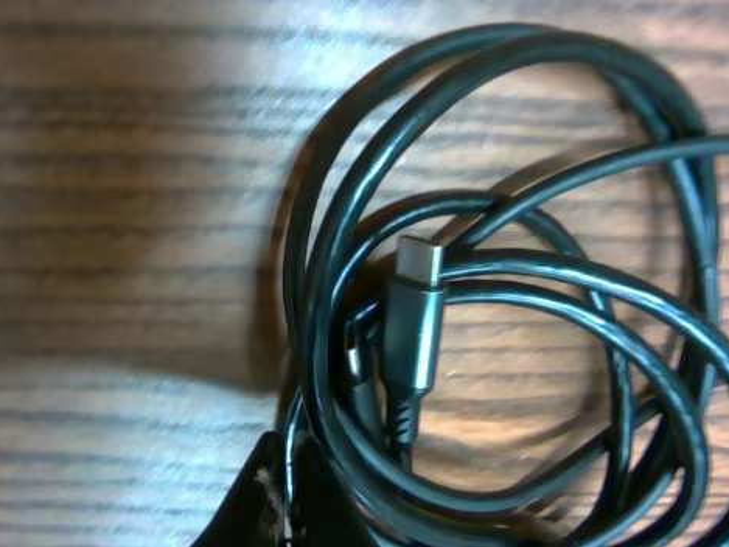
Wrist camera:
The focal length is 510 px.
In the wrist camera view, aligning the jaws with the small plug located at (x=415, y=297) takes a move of 2.3 centimeters to the right and 2.9 centimeters up.
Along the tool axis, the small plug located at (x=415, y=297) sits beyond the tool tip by 1.1 centimeters.
